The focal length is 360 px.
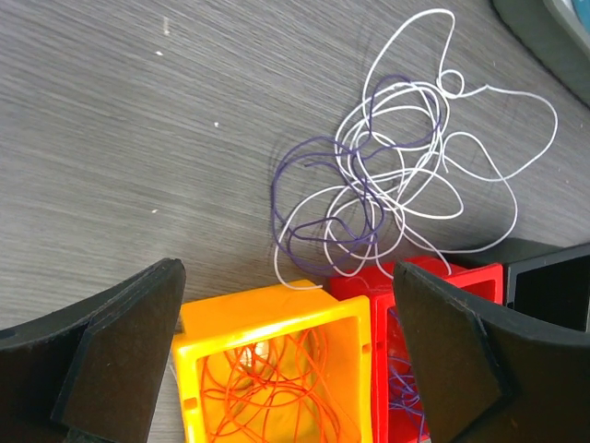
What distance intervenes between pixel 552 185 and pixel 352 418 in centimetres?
34.0

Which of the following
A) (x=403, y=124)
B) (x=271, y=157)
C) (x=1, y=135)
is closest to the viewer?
(x=1, y=135)

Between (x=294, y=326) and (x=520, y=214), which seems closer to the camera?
(x=294, y=326)

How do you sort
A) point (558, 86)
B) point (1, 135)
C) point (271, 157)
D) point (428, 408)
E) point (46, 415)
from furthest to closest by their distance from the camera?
point (558, 86)
point (271, 157)
point (1, 135)
point (428, 408)
point (46, 415)

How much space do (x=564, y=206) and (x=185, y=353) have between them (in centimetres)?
44.0

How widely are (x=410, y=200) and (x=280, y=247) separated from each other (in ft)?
0.42

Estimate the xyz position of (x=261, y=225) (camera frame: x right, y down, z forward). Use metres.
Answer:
(-0.026, 0.002, 0.274)

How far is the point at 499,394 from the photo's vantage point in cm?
7.4

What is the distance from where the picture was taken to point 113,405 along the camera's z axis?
9.1cm

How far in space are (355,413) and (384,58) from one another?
10.61 inches

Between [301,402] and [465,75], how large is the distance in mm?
325

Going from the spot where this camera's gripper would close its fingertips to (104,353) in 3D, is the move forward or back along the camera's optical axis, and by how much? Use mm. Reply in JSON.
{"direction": "back", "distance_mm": 63}

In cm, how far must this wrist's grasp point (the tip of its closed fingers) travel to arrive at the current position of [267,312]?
8.5

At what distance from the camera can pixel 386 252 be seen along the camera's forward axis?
315 mm

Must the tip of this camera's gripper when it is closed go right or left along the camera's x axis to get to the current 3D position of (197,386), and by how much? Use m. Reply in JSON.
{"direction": "left", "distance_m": 0.048}

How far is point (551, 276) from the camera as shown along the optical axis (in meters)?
0.34

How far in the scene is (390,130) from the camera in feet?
1.00

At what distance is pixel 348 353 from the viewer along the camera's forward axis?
0.785ft

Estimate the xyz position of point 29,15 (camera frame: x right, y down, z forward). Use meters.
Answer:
(-0.150, -0.117, 0.202)

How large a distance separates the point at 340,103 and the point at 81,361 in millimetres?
254

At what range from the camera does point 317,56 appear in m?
0.27

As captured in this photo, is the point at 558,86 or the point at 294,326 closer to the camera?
the point at 294,326

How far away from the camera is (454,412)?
9.4cm

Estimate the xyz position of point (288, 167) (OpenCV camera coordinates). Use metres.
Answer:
(-0.006, -0.042, 0.275)

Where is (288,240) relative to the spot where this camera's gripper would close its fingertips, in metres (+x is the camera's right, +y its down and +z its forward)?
(-0.003, -0.005, 0.135)

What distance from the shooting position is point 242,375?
0.28 metres

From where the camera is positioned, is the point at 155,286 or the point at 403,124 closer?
the point at 155,286
